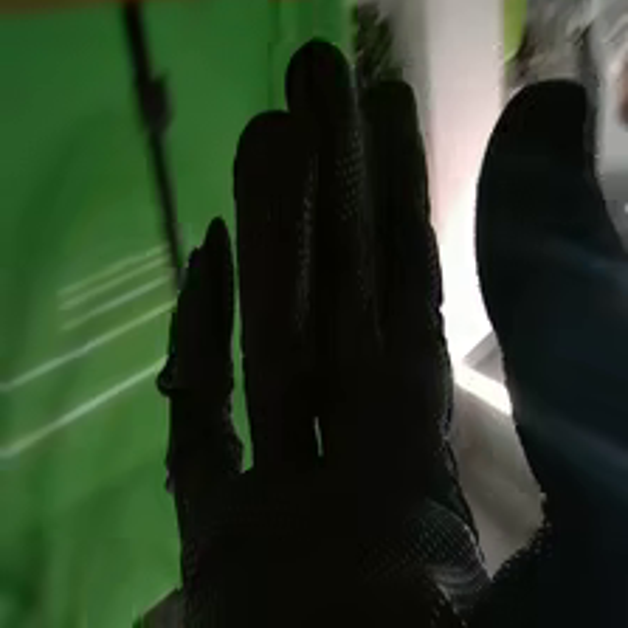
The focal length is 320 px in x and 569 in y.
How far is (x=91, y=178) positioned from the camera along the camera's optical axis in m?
1.071

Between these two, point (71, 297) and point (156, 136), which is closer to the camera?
point (156, 136)

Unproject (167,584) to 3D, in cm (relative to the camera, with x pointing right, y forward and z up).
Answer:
(-61.5, 133.6, -64.0)

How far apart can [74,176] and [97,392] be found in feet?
1.386

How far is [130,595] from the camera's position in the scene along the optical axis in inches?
49.21

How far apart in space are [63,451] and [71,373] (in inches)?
6.08

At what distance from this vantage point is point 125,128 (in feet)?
3.649

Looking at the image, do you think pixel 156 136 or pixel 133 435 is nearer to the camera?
pixel 156 136

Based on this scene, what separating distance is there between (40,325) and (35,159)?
0.296m

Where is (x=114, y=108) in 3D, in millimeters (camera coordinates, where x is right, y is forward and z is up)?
(-688, 1088, 399)

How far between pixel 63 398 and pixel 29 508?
218mm

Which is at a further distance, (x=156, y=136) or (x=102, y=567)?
(x=102, y=567)

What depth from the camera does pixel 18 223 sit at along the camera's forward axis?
98.1cm

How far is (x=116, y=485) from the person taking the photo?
118.6 centimetres

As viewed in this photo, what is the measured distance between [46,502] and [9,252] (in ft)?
1.555

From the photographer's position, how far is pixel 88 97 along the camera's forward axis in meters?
1.046

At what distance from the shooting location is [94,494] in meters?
1.144

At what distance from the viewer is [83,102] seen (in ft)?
3.411

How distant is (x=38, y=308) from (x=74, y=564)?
1.718 feet

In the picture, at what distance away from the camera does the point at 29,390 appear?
1022mm

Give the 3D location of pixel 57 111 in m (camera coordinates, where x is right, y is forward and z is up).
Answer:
(-0.816, 1.008, 0.364)
